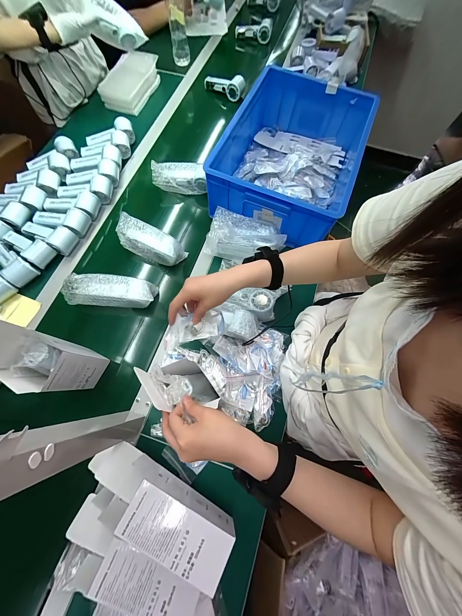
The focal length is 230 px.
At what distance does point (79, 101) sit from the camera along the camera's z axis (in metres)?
0.828

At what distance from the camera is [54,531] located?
712 mm

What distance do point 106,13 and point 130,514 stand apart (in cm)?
116.3

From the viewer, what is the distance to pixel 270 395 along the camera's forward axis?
531mm

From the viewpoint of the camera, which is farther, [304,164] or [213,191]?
[304,164]

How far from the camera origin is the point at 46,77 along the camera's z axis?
0.733 metres

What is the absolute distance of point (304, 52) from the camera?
0.891 meters

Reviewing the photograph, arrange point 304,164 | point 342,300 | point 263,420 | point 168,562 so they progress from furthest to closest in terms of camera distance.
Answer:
point 304,164 → point 263,420 → point 342,300 → point 168,562

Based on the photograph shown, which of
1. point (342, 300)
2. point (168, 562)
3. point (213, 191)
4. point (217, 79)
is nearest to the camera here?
point (168, 562)

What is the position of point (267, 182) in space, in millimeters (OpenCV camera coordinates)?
(105, -362, 679)

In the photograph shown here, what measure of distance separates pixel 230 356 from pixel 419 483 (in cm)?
38.1

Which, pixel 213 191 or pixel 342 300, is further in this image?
pixel 213 191

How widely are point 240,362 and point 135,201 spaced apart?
1.035 m

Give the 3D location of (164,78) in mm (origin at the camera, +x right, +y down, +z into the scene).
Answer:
(-260, -892, 917)

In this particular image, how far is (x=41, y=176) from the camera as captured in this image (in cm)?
68.1

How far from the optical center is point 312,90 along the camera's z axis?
684mm

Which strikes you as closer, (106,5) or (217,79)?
(106,5)

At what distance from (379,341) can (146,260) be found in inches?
24.00

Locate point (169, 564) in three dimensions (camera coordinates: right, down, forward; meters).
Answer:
(-0.086, 0.361, 0.315)

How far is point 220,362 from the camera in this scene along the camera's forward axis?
0.542m

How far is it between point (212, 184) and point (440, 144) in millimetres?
2102

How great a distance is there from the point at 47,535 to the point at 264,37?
76.92 inches

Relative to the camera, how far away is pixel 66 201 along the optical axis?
661mm
